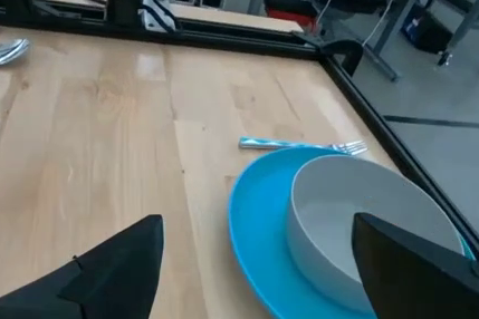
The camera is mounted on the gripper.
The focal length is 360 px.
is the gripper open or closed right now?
the gripper is open, with a wide gap between its fingers.
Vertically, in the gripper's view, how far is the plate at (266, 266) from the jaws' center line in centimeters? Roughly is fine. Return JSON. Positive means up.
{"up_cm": -14}
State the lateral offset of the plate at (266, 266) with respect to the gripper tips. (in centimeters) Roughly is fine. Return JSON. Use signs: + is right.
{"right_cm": 3}
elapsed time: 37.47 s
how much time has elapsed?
37.47 s
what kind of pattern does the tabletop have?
light wood grain in planks
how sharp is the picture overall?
a bit soft and blurry
